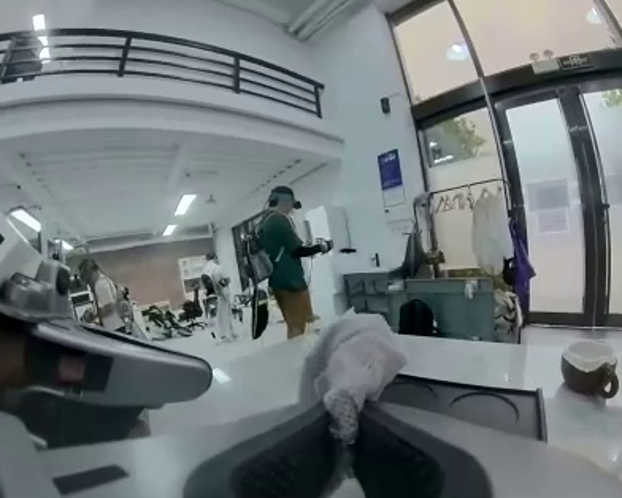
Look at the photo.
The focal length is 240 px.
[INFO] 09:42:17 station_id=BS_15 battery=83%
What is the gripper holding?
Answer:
A crumpled whitish cloth or wrap.
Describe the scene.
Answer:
A gripper holds a crumpled whitish material above a white table, with a brown cup on the right. Behind it, a person in a green top and headset stands in a bright, high-ceilinged room with a railed balcony. Large glass doors, a rack of hangers and grey bins are on the right, and other figures and equipment are in the background.
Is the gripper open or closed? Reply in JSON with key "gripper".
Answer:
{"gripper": "closed"}
Compare pixel (364, 259) with the spot located at (353, 354): which one is closer to the camera?
Answer:
the spot located at (353, 354)
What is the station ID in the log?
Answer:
BS_15
